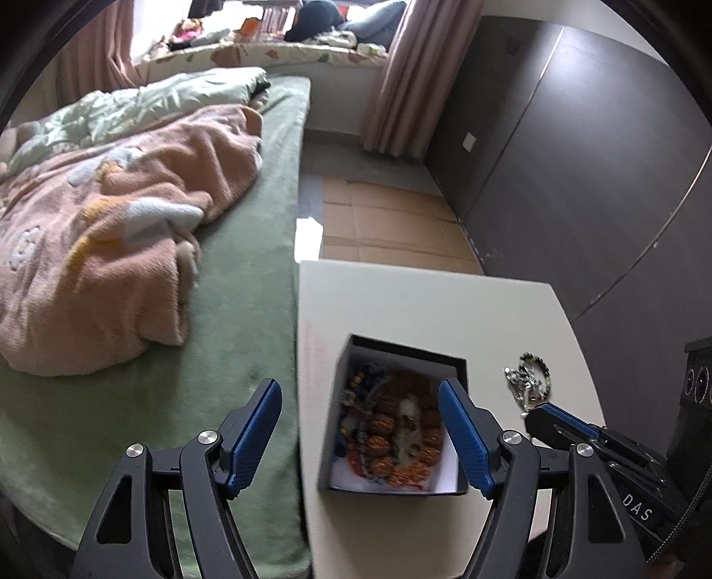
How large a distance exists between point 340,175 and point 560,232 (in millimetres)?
1057

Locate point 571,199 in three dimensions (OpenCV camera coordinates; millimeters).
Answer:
(682, -353, 630)

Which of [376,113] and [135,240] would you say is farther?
[376,113]

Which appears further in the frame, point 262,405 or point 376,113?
point 376,113

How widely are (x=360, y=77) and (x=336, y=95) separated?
0.180m

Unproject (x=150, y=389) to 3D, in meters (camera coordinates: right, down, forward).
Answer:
(-0.190, 0.073, 0.189)

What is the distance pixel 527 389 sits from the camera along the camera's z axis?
0.931 ft

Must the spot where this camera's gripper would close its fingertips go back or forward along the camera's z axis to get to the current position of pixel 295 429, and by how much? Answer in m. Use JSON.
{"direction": "forward", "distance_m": 0.084}

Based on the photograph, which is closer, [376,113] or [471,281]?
[471,281]

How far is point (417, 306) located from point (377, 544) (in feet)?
0.843

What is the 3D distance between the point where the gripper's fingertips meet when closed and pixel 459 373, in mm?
128

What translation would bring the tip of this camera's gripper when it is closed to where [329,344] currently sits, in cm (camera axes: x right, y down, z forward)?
(-2.8, -0.2, 13.3)

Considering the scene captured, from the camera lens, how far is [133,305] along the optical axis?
0.557 feet

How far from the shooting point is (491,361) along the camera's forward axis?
29.9 cm

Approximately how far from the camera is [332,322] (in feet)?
0.914

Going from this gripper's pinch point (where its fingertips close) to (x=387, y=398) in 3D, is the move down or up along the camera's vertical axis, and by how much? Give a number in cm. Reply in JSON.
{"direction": "down", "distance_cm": 3.7}

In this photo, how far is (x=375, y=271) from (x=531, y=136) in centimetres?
98.0

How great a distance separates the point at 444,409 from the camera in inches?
4.19

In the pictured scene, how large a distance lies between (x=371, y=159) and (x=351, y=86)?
0.488 metres

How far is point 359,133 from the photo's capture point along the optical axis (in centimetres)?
146.7

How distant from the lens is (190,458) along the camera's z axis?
6.1cm

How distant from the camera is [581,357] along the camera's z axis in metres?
0.335

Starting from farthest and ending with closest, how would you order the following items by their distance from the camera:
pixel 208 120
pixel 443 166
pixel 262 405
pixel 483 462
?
pixel 443 166
pixel 208 120
pixel 262 405
pixel 483 462

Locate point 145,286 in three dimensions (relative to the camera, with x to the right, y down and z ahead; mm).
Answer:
(-175, -19, 175)

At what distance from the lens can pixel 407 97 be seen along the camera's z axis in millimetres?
1159

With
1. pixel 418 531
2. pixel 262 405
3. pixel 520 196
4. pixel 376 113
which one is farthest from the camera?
pixel 376 113

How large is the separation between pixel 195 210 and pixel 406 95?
1.462m
